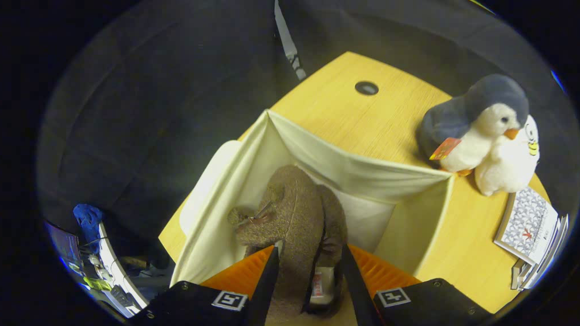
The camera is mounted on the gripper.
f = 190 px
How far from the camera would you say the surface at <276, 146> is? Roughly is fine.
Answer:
It's roughly 0.23 metres from the lens.
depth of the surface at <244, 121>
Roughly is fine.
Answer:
I'd say 0.82 metres.
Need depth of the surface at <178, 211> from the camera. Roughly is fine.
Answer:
0.40 metres from the camera.
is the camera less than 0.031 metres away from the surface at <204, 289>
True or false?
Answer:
false
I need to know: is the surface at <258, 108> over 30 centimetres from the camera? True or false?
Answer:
true
